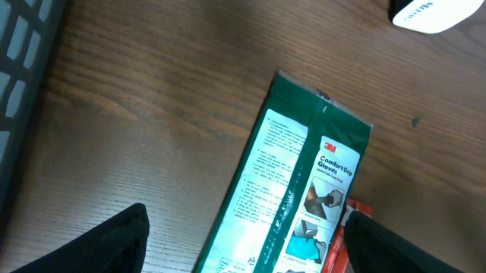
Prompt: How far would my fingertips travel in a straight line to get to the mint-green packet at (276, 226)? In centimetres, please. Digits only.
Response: 17.3

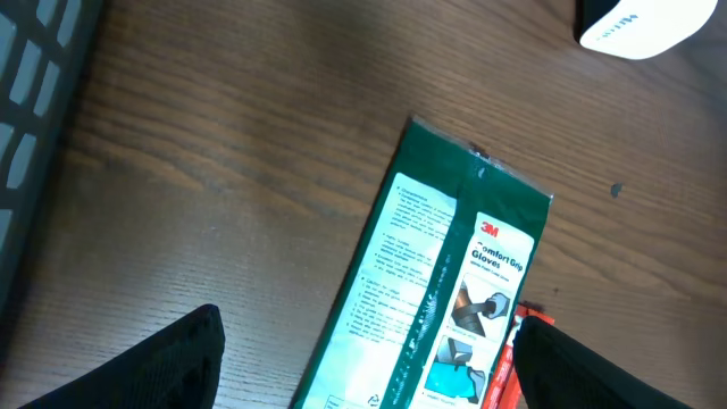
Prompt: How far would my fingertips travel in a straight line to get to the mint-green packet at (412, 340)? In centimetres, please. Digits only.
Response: 17.5

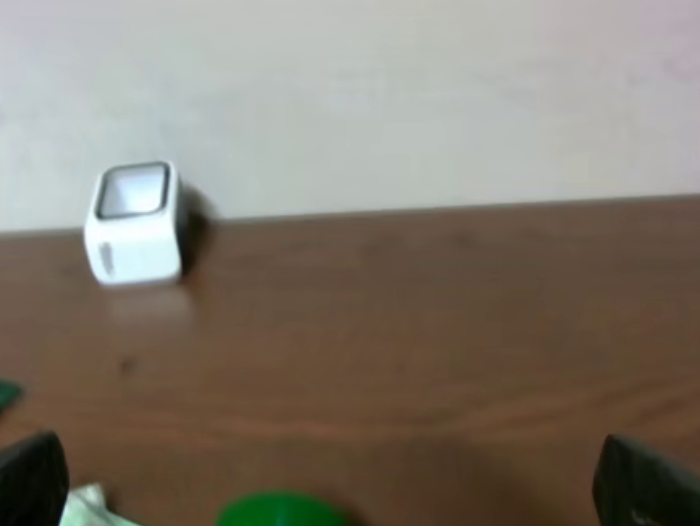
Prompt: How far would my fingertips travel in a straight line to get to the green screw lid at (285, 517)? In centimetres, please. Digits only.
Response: 14.1

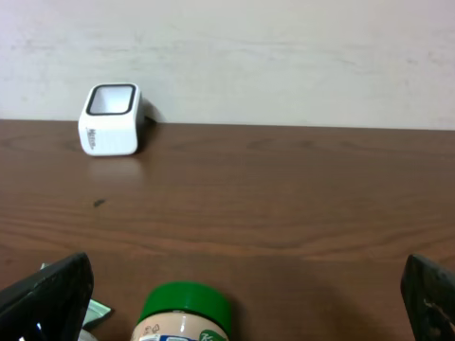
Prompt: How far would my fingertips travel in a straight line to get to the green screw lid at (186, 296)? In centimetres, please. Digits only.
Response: 12.7

